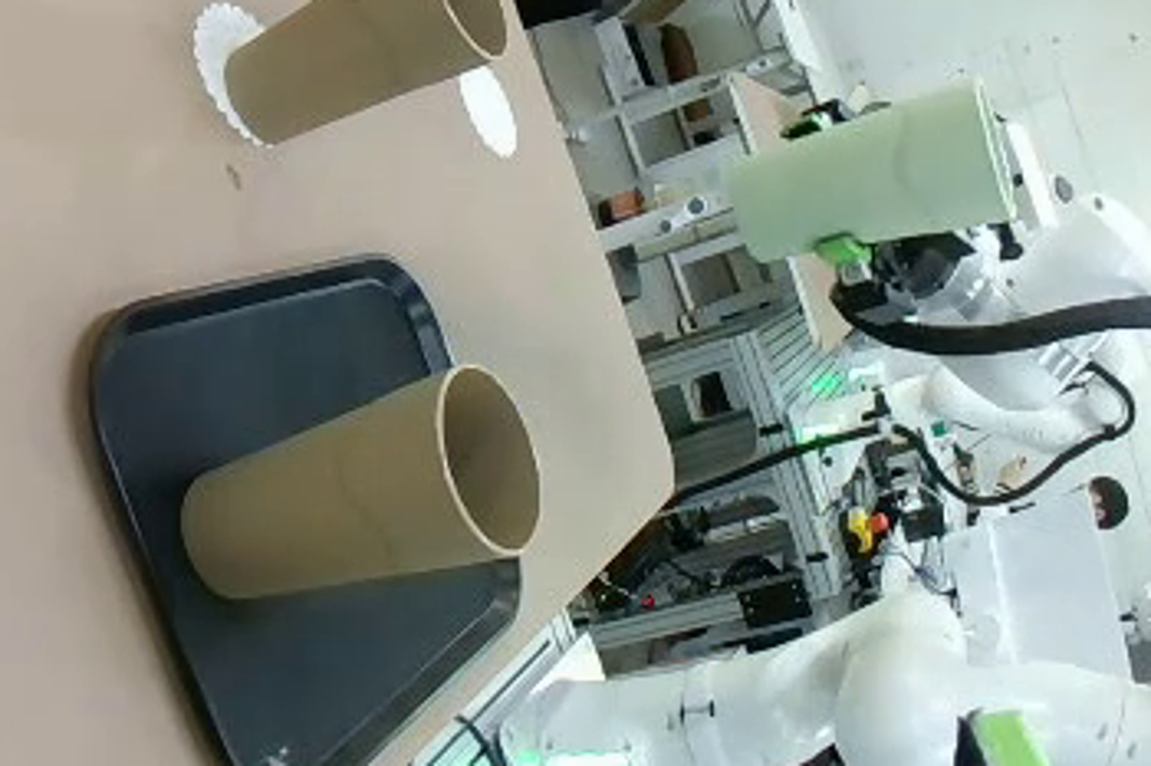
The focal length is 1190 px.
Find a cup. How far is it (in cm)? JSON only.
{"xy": [422, 481], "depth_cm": 48.6}
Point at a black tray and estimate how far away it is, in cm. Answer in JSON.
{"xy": [202, 376], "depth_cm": 60.1}
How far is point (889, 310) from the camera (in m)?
0.781
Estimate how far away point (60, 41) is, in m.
0.559
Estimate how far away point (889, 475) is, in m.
2.871
